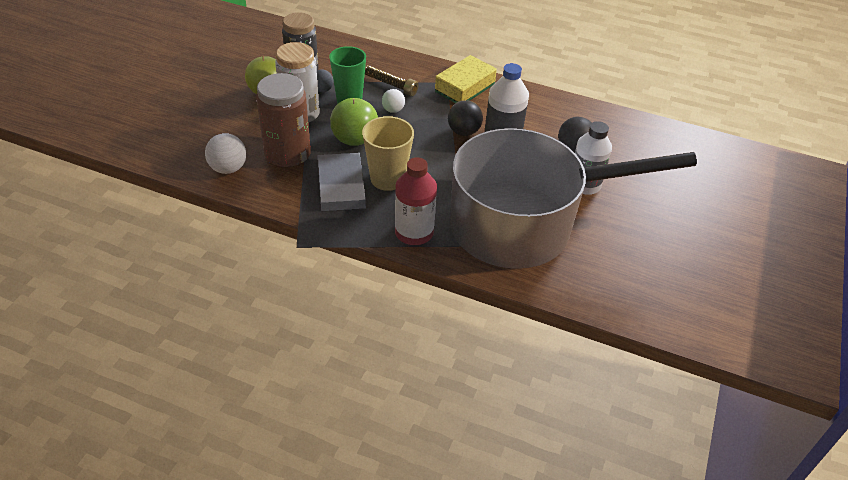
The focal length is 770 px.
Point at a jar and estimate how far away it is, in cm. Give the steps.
Pixel: (283, 119)
Endpoints: (278, 73), (289, 166)
Size in the image = √((289 - 278)² + (166 - 73)²) = 94 px
Physical size ≈ 15.5 cm
Depth = focal length × physical size / size in the image = 770 × 15.5 / 94 = 127.0 cm
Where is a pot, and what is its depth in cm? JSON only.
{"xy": [527, 188], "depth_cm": 129.3}
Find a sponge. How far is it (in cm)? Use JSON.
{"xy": [465, 79], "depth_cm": 144.9}
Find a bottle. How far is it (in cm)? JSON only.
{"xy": [594, 152], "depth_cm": 123.3}
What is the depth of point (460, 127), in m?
1.352
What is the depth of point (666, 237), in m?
1.232
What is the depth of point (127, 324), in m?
1.950
